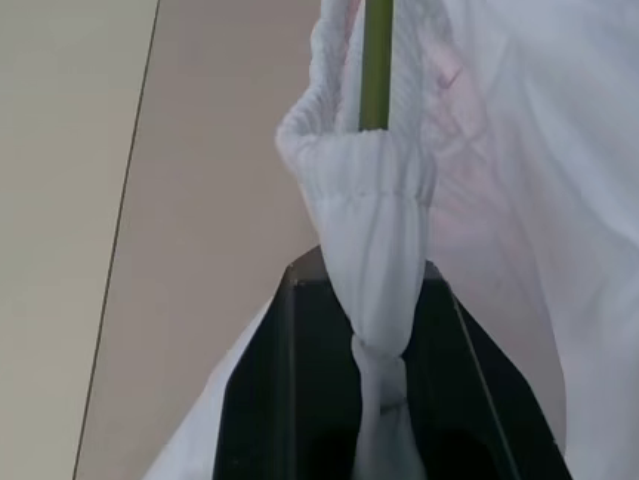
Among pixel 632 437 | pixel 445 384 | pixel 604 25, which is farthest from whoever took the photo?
pixel 604 25

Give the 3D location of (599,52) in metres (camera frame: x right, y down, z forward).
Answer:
(0.110, -0.074, 0.230)

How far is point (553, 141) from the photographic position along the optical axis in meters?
0.224

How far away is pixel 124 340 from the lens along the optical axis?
0.864 ft

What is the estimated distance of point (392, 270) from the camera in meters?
0.064

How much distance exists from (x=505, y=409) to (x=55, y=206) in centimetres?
31.2

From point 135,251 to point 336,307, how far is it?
9.30 inches

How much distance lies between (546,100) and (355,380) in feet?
0.657

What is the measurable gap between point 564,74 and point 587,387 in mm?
120

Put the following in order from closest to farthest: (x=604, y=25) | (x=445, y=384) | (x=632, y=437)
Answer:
(x=445, y=384)
(x=632, y=437)
(x=604, y=25)

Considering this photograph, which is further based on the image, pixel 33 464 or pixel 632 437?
pixel 33 464

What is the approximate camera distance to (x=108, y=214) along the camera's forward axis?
30.3cm

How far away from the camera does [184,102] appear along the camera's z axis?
0.318 meters

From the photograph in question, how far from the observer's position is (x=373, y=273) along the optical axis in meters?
0.064

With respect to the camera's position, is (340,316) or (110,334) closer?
(340,316)

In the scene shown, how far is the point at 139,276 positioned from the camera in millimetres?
276

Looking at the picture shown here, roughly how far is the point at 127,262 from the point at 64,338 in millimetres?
48

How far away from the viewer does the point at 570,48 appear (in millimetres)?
232

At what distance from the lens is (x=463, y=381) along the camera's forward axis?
0.062m

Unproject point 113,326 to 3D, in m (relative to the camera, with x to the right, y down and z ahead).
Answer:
(-0.098, 0.041, 0.270)

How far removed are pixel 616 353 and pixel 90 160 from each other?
278 mm

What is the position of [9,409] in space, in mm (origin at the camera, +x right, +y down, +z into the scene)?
(-151, 83, 274)

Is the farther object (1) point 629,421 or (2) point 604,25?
(2) point 604,25
